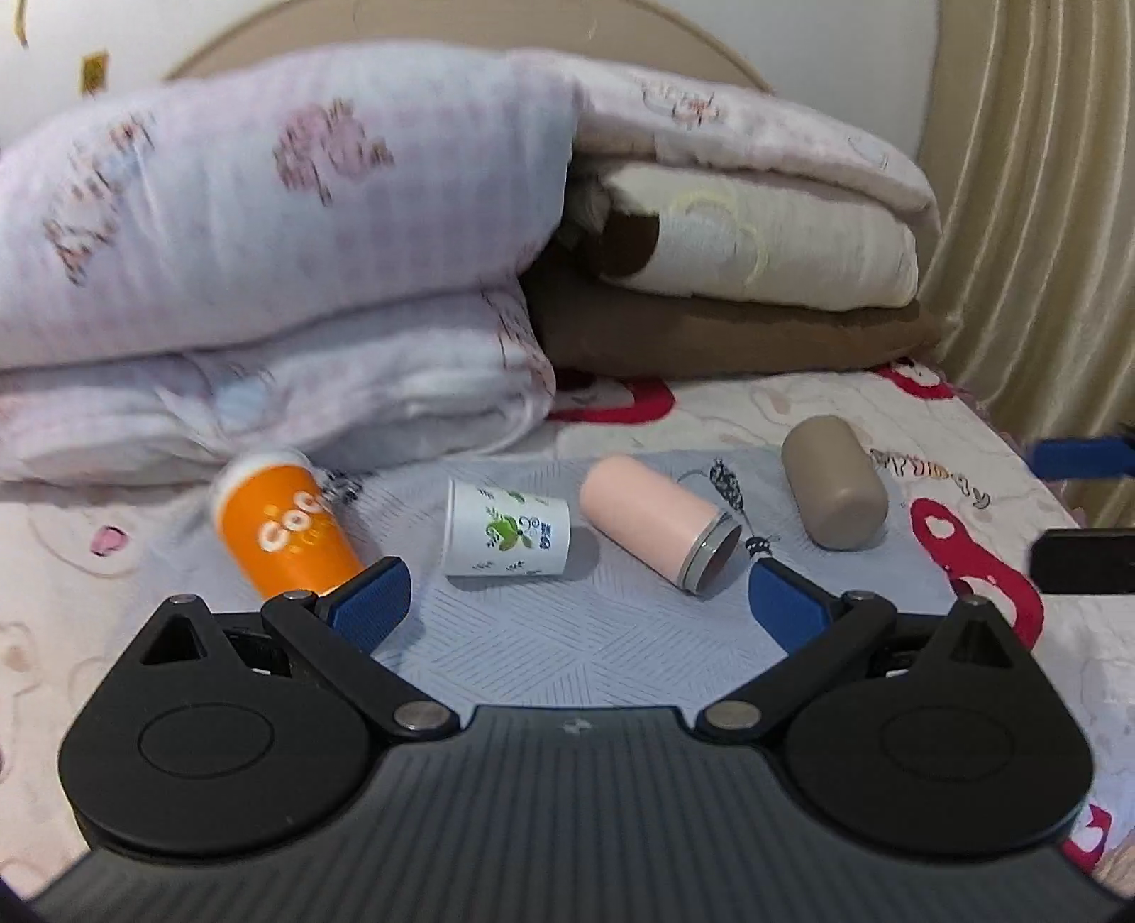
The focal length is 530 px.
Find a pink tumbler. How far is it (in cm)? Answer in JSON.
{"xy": [656, 534], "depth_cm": 35.1}
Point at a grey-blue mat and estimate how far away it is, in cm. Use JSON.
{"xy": [567, 638], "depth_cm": 32.6}
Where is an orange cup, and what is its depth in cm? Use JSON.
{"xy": [284, 534], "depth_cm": 28.1}
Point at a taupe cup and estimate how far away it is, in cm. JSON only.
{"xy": [838, 490], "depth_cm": 37.9}
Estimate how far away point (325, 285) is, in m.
0.352
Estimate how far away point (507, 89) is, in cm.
33.3
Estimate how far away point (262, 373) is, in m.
0.382
